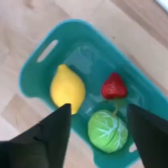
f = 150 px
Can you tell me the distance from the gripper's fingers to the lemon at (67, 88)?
Approximately 66 millimetres.
